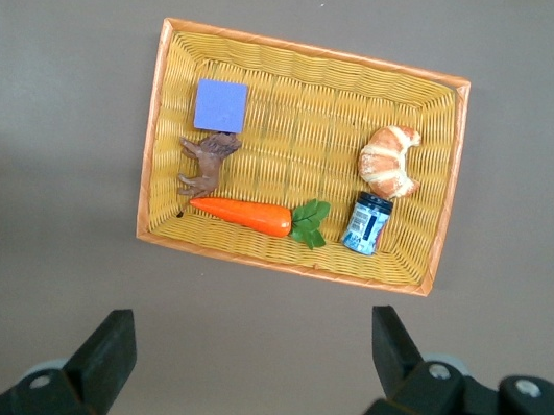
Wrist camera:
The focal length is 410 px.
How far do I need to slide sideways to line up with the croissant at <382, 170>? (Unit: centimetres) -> Probably 14.5 centimetres to the right.
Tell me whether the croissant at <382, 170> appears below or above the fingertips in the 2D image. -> The croissant at <382, 170> appears above the fingertips in the 2D image.
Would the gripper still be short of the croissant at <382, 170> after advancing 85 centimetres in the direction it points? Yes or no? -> no
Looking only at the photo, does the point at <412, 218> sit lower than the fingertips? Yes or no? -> No.
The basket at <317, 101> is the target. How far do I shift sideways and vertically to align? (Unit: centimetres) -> Move 6.4 centimetres to the right and 10.3 centimetres up to align with the basket at <317, 101>.
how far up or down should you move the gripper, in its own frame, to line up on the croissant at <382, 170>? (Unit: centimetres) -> 1.2 centimetres up relative to the gripper axis.
